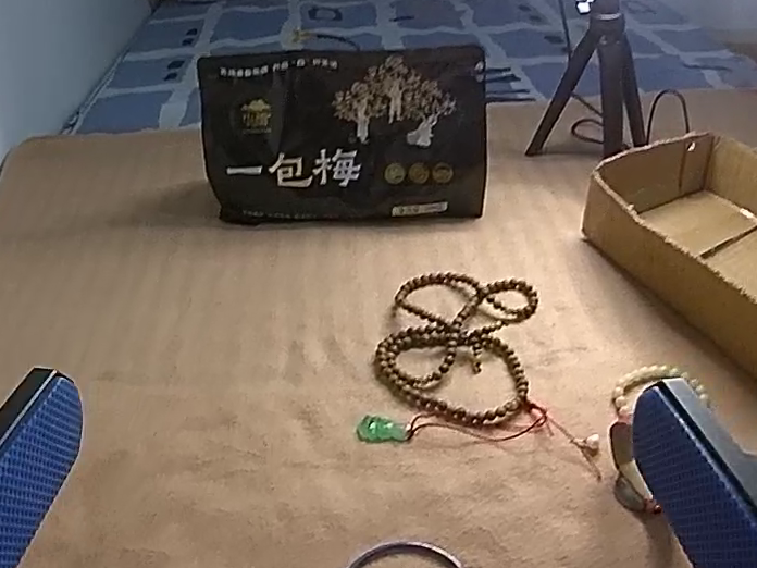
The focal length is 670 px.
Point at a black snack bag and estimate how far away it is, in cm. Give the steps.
Pixel: (321, 134)
Endpoints: (203, 137), (485, 130)
Apparent size = √((485 - 203)² + (137 - 130)²) = 282 px
Real size ≈ 23.3 cm
Depth = focal length × real size / apparent size = 670 × 23.3 / 282 = 55.4 cm
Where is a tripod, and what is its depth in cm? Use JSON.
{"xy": [605, 40], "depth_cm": 54.1}
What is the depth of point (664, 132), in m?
0.681
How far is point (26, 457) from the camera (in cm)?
8.8
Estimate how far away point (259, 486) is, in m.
0.351
